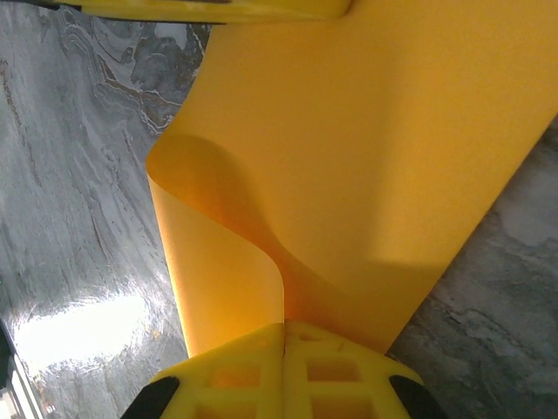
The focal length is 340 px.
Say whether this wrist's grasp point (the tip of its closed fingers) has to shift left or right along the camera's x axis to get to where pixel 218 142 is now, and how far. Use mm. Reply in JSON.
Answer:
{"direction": "left", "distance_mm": 21}

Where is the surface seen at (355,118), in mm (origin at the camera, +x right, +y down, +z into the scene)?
(18, -22, 81)

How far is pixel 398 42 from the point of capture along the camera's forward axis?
0.07 m

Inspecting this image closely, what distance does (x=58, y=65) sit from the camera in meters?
0.19

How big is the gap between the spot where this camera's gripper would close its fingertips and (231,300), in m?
0.02

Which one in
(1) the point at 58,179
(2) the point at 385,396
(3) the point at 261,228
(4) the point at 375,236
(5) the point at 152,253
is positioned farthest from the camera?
(1) the point at 58,179

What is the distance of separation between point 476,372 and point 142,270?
0.428 ft

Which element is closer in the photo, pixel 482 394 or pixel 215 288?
pixel 482 394

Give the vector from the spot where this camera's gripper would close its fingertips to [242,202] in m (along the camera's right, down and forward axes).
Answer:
(-0.013, -0.038, 0.012)

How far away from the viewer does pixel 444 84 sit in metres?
0.07

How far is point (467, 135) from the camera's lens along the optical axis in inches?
2.63

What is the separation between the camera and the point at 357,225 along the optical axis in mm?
83

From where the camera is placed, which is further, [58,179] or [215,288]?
[58,179]

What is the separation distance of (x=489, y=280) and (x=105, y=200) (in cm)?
16.5

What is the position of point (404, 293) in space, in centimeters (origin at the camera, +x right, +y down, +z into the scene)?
(2.9, 1.9, 7.8)

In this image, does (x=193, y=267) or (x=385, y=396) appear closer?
(x=385, y=396)

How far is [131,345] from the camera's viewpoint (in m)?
0.16

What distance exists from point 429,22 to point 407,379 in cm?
7.0

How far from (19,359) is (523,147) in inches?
14.83

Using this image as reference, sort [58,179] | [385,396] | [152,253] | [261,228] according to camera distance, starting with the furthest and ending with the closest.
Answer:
[58,179] → [152,253] → [261,228] → [385,396]

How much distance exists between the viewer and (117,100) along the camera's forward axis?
0.506 ft

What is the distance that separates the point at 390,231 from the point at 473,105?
3.1 cm

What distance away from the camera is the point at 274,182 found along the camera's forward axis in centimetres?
9.8

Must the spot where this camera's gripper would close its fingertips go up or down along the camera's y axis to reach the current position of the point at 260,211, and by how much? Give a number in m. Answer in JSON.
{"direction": "up", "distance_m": 0.035}

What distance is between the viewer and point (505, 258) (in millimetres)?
66

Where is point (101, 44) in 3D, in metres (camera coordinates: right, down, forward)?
(-0.085, -0.078, 0.160)

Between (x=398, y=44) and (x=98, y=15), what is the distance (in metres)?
0.07
